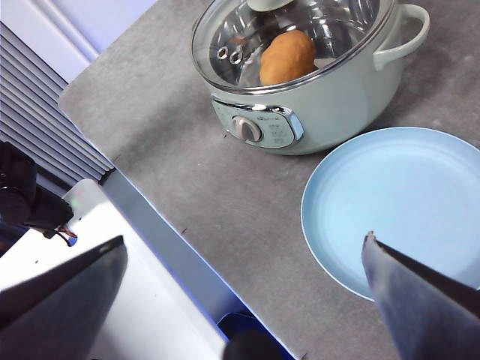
> Looking at the wrist feed, should the fingers be moved up or down to point at the smooth golden-brown potato?
[a] down [b] up
b
> Along the approach vector, what's the offset from the TCP to the light-blue plate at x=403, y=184?
[a] 14.4 centimeters [b] 8.9 centimeters [c] 5.5 centimeters [d] 23.4 centimeters
d
> Does the end effector need a leftward or rightward shift to align with the light-blue plate?
[a] left [b] right
b
> How far ahead along the tool axis is the smooth golden-brown potato from the TCP?
[a] 30.6 centimeters [b] 17.1 centimeters
a
